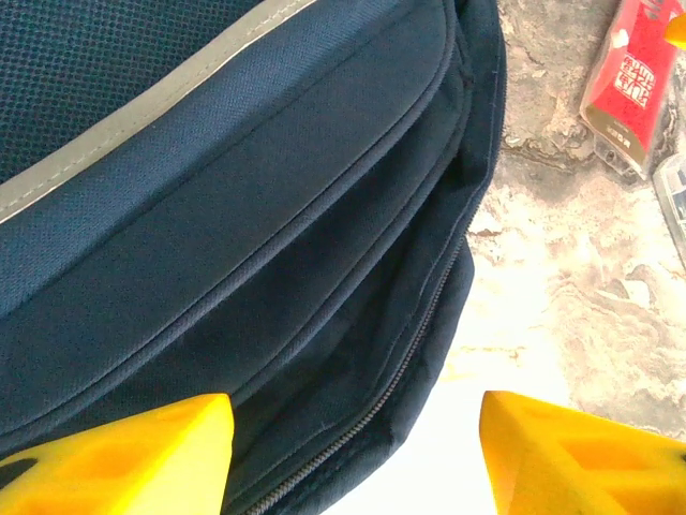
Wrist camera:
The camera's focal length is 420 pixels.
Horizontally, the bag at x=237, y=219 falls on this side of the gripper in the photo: left
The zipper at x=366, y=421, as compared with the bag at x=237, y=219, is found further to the right in the image.
